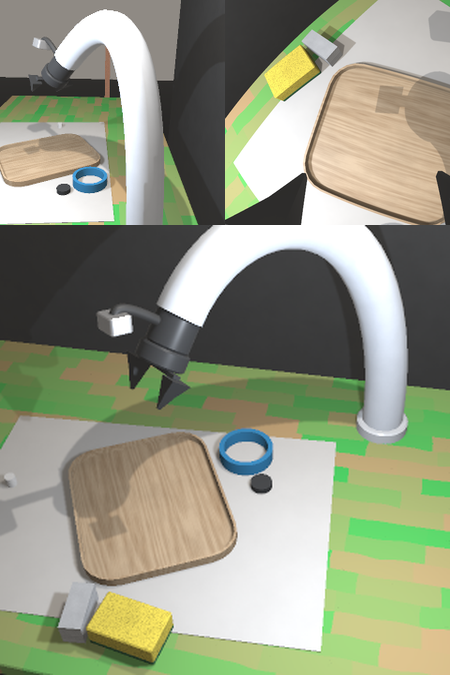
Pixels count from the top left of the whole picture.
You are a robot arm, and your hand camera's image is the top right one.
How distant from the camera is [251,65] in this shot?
63.3cm

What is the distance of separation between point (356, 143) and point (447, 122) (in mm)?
163

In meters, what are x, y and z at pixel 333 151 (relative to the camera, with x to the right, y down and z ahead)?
(-0.007, 0.070, 0.344)

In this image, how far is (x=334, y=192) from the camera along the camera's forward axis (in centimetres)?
32.9

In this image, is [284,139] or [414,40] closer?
[414,40]

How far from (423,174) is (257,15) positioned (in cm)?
58.6

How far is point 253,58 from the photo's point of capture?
0.616m

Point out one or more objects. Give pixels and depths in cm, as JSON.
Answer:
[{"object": "tray", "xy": [391, 142], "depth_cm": 31.6}, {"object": "sponge", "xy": [291, 73], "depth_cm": 35.7}, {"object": "block", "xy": [322, 48], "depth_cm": 34.6}]

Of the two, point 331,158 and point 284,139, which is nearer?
point 331,158

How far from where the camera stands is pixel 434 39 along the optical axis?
32.2cm

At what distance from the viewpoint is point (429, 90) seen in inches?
12.19

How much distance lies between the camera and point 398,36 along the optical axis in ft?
1.128

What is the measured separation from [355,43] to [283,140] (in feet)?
0.798

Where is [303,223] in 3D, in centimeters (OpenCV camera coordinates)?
(-7.3, 22.4, 34.2)

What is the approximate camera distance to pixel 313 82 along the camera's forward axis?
0.381m

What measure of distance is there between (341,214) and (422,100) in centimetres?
25.4

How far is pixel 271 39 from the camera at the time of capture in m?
0.605
